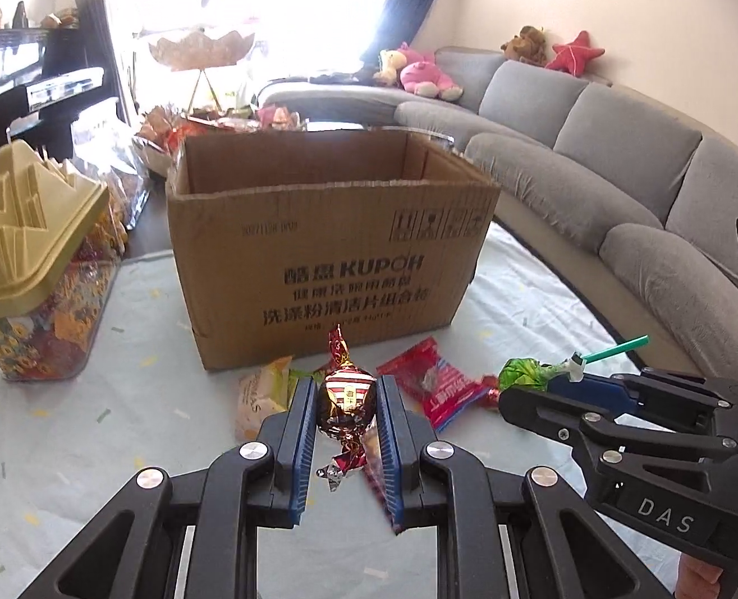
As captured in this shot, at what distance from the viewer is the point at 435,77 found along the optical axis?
1.952m

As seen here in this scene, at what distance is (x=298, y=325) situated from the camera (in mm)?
247

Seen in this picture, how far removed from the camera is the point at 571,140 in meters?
1.305

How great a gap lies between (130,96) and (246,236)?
103.78 inches

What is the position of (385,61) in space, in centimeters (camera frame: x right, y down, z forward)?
(15.2, -172.9, 207.9)

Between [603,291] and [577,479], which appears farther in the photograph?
[603,291]

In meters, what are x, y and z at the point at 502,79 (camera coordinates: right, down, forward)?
(0.830, -1.315, 1.664)

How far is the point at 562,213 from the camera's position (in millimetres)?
867

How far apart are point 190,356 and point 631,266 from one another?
3.112 ft

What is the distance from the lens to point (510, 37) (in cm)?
172.0

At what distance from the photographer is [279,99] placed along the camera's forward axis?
1567 millimetres

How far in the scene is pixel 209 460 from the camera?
193 millimetres

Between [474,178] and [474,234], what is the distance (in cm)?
5.1

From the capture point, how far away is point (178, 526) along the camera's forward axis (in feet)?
0.192

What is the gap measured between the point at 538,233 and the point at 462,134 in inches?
21.80

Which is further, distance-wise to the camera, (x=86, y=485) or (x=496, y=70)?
(x=496, y=70)

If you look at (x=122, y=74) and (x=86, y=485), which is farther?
(x=122, y=74)

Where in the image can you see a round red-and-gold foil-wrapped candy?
[348,397]
